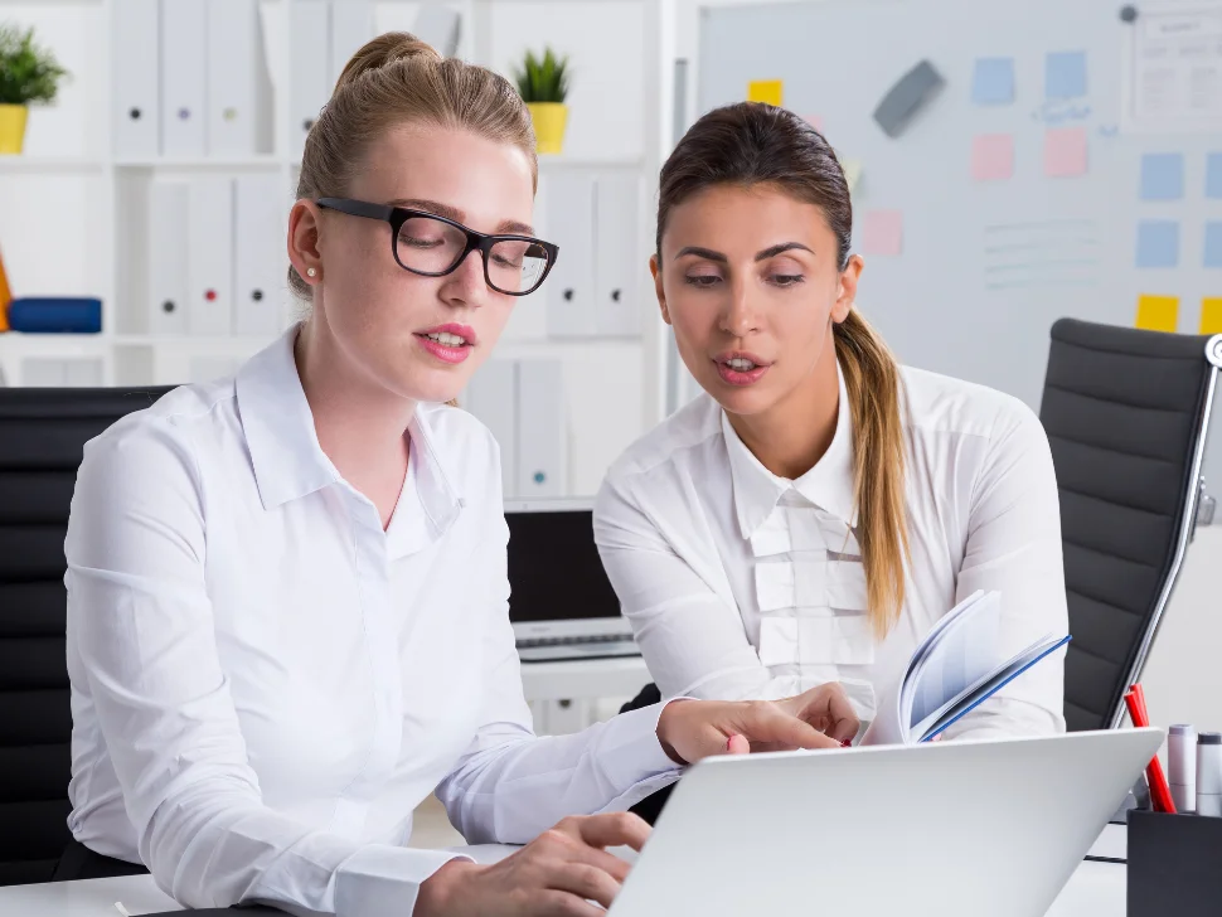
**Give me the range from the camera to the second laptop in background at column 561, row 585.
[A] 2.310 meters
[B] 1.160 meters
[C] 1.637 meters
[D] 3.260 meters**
[D]

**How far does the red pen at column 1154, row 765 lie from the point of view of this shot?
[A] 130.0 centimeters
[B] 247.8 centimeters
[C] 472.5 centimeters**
[A]

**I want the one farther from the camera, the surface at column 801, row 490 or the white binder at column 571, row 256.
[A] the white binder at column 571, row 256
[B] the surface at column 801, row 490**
[A]

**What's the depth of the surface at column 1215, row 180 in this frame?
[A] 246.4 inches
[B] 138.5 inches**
[B]

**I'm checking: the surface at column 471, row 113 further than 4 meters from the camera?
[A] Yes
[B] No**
[B]

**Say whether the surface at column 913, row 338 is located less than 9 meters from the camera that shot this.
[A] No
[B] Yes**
[B]

